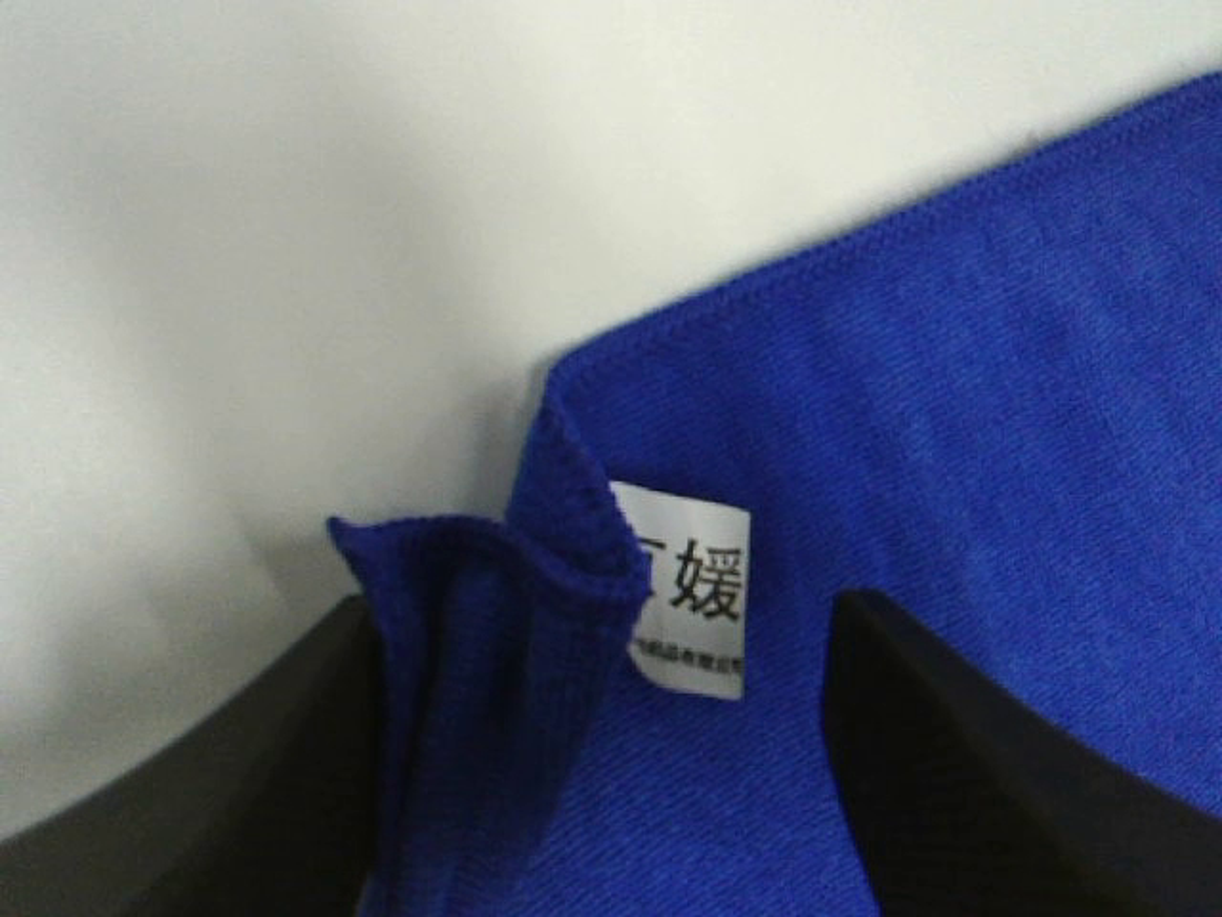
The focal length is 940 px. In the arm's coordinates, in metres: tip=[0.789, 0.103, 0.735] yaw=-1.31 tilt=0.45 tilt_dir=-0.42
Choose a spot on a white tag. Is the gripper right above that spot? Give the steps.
White tag: pixel (692, 593)
Going straight down, the gripper lands at: (601, 659)
Gap right in the picture ≈ 0.013 m
Gap up in the picture ≈ 0.008 m
Picture right, in the arm's axes = (cos(yaw), sin(yaw)) = (cos(-1.31), sin(-1.31)) = (0.258, -0.966)
Picture up, in the arm's axes = (-sin(yaw), cos(yaw)) = (0.966, 0.258)
Move = gap right × picture right + gap up × picture up = 0.013 × (0.258, -0.966) + 0.008 × (0.966, 0.258) = (0.011, -0.010) m
Target = tip + move = (0.789, 0.103) + (0.011, -0.010) = (0.800, 0.093) m
Distance to move = √(0.011² + (-0.010)²) = 0.015 m
Lined up (within 0.02 m)? 0.015 < 0.02, so yes
